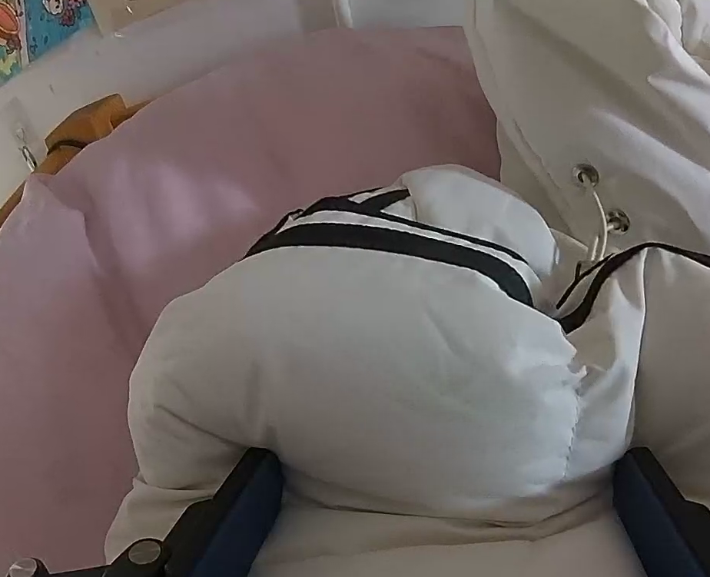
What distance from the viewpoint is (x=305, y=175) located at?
22.8 centimetres

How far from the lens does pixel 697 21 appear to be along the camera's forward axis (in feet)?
0.681

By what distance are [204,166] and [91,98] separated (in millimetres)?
430

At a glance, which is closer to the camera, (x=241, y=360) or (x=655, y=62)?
(x=241, y=360)

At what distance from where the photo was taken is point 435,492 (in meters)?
0.087

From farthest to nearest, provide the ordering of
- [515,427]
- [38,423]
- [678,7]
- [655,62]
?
[678,7] → [38,423] → [655,62] → [515,427]

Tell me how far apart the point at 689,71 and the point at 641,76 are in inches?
0.81

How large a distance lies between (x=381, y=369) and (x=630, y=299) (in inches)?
2.25

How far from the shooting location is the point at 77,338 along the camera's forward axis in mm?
192

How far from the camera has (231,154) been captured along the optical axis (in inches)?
9.88

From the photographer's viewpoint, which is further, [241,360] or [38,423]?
[38,423]

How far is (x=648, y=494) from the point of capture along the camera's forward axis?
7.3 cm

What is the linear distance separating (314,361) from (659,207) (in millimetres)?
123

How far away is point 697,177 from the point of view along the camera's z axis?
0.126 meters

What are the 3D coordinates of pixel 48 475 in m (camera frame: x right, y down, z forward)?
(-0.126, 0.068, 0.149)

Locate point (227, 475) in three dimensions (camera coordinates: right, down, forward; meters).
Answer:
(-0.031, 0.042, 0.101)

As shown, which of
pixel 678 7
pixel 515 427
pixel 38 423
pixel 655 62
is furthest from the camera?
pixel 678 7

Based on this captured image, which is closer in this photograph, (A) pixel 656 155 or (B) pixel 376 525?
(B) pixel 376 525

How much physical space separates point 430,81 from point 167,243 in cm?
16.9

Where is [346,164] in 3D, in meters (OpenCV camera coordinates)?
(-0.006, -0.060, 0.226)

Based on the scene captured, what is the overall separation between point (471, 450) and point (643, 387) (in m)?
0.042

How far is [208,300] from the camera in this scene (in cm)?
10.0

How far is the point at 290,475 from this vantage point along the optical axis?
0.100 metres
